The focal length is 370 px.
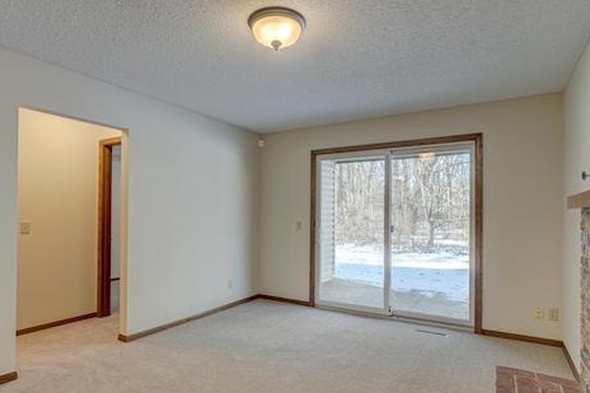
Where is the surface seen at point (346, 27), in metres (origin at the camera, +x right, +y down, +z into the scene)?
(0.33, -1.08, 2.43)

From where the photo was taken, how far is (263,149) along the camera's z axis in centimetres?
552

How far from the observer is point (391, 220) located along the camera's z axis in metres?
4.52

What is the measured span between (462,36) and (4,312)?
12.4ft

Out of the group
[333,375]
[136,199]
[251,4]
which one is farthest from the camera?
[136,199]

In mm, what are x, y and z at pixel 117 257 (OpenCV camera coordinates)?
(-3031, 1048, 6235)

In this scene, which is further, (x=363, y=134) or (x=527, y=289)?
(x=363, y=134)

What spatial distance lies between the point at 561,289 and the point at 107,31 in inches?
173

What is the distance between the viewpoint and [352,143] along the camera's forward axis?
4.77 metres

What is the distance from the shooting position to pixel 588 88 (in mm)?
2661

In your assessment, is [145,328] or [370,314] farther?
[370,314]

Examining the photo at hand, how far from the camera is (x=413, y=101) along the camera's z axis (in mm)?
3932

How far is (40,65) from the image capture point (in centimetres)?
292

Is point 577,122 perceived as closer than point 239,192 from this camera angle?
Yes

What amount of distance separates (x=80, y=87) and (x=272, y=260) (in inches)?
127

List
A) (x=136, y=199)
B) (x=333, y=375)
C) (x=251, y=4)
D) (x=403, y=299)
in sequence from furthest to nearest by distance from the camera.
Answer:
(x=403, y=299)
(x=136, y=199)
(x=333, y=375)
(x=251, y=4)

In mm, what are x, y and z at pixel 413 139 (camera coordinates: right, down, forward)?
(1376, -657, 4369)

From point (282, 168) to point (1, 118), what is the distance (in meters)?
3.28

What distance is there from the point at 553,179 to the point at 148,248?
4.06 metres

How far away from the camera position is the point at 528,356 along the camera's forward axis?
3.24 meters

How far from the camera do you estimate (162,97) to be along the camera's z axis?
12.6 feet

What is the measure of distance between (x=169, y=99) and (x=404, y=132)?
267 cm

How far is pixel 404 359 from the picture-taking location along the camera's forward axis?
125 inches
